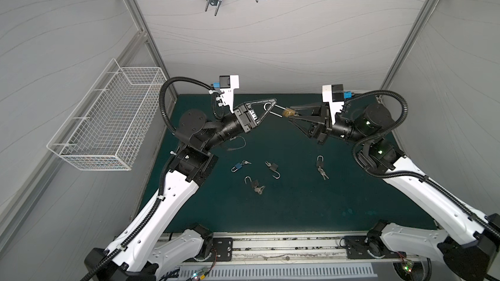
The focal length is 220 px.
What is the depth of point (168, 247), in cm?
53.3
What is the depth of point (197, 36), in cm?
100.2
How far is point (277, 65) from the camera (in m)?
1.127
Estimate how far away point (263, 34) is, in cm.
97.1
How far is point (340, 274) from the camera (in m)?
0.713
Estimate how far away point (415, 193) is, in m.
0.461
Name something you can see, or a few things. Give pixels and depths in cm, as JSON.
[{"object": "black padlock open shackle", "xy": [274, 167], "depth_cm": 95.1}, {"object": "black padlock with keys", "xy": [255, 183], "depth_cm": 90.3}, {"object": "white slotted cable duct", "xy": [186, 272], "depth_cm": 71.3}, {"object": "white wire basket", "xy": [110, 125], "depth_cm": 70.4}, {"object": "aluminium base rail", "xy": [216, 247], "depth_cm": 74.8}]
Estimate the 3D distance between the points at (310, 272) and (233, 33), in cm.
96.9
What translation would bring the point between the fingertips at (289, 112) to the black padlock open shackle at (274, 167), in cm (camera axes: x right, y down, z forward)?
-3.2, 23.4, 39.6
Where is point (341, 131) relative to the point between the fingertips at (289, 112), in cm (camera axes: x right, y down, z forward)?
12.5, 4.5, -2.6
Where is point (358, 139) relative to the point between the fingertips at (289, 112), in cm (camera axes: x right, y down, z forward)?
16.8, 6.6, -2.4
